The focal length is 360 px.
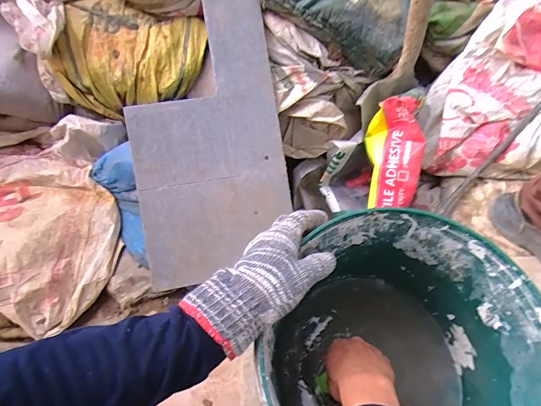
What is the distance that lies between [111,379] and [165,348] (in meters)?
0.04

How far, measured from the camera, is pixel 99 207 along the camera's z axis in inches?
30.64

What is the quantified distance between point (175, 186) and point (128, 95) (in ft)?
0.75

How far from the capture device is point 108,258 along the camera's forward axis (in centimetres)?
72.9

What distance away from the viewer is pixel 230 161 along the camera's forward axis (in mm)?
723

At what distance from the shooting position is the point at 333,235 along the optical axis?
0.45 metres

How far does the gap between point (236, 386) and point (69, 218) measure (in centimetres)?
46.3

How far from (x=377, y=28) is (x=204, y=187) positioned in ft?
1.53

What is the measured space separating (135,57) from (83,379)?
2.073ft

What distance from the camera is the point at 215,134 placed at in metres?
0.71

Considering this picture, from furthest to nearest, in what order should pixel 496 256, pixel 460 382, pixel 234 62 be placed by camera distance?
1. pixel 234 62
2. pixel 460 382
3. pixel 496 256

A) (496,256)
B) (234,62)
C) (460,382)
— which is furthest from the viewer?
(234,62)

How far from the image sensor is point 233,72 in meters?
0.72

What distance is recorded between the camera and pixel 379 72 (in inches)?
30.25

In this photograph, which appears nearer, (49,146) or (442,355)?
(442,355)

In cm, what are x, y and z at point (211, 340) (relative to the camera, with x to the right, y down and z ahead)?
(-5.3, 12.4, 33.3)

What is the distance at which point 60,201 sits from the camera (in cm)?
76.4

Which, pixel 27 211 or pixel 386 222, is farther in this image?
pixel 27 211

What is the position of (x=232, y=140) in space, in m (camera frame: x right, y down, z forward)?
(-0.076, -0.125, 0.722)

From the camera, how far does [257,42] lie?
72.9 centimetres

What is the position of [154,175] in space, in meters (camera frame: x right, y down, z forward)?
(-0.213, -0.051, 0.673)

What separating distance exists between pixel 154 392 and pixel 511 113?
33.25 inches

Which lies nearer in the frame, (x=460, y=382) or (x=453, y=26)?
(x=460, y=382)
